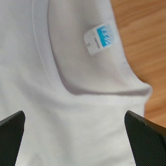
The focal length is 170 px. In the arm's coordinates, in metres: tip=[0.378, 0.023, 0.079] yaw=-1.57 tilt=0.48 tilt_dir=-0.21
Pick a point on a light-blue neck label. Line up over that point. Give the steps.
Light-blue neck label: pixel (99, 38)
Going straight down, the gripper lands at: (70, 86)
Offset right in the picture ≈ 0.033 m
Offset up in the picture ≈ 0.056 m
Picture right, in the arm's axes = (cos(yaw), sin(yaw)) = (cos(-1.57), sin(-1.57)) = (0.001, -1.000)
Picture up, in the arm's axes = (-sin(yaw), cos(yaw)) = (1.000, 0.001)
Move = offset right × picture right + offset up × picture up = 0.033 × (0.001, -1.000) + 0.056 × (1.000, 0.001) = (0.056, -0.033) m
New position = tip + move = (0.378, 0.023) + (0.056, -0.033) = (0.434, -0.010) m
Length of the move = √(0.056² + (-0.033)²) = 0.065 m
Lined up before the move (within 0.02 m)? 0.065 ≥ 0.02, so no
